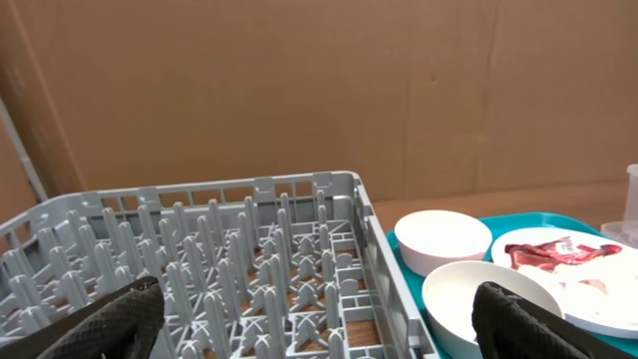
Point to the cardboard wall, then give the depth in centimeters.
x=319, y=90, 56.8 cm
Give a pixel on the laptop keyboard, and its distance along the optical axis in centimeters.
laptop keyboard not visible
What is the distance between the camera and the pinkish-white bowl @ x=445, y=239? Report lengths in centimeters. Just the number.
43.7
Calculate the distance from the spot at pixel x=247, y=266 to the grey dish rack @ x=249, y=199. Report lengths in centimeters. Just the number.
9.5
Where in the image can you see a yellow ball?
not in the image
